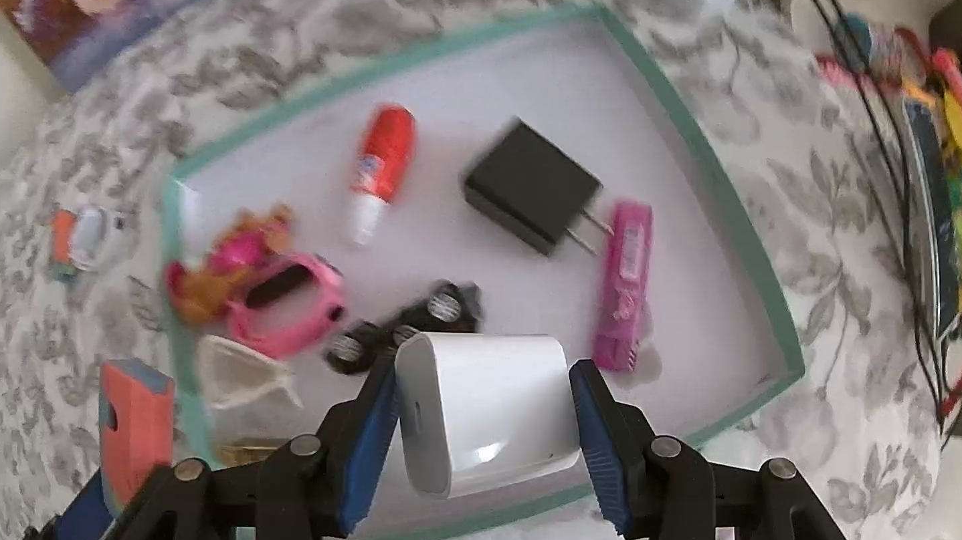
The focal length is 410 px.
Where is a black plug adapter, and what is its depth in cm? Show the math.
Location: (532, 196)
Endpoints: (486, 154), (572, 222)
Apparent size = sqrt((572 - 486)**2 + (222 - 154)**2) = 110 px
True size ~ 4.8 cm
Depth = focal length * true size / apparent size = 410 * 4.8 / 110 = 17.9 cm
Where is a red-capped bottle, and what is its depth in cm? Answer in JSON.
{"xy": [382, 169], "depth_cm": 19.2}
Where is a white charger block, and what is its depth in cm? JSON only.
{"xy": [489, 410], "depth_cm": 9.6}
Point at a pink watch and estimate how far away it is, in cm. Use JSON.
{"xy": [290, 303], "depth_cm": 19.7}
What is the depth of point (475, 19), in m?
0.242
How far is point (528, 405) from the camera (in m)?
0.099
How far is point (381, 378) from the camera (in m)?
0.104
